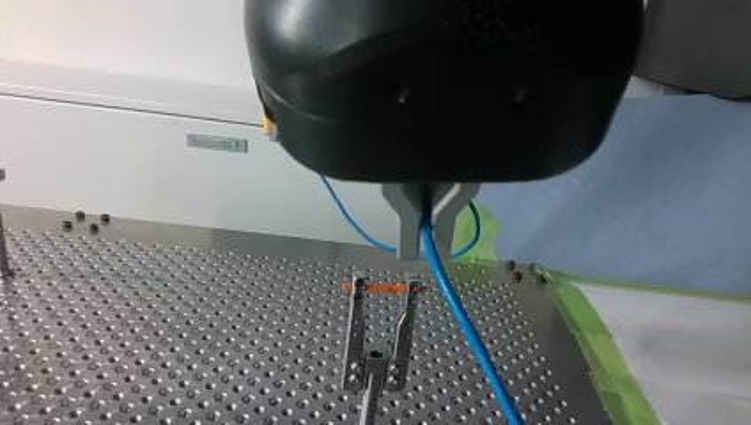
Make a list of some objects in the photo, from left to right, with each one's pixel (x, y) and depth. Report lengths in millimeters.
metal forked bracket: [372, 372], 265 mm
green tape: [560, 275], 686 mm
green tape: [617, 388], 475 mm

